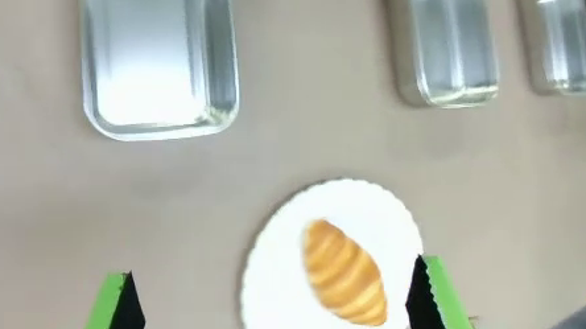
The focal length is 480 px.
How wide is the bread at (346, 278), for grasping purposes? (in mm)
67 millimeters wide.
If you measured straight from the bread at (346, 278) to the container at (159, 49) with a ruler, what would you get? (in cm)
Close to 28.4 centimeters.
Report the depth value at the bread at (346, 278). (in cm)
Maybe 45.3 centimeters.
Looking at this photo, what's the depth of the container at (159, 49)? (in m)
I'd estimate 0.434 meters.
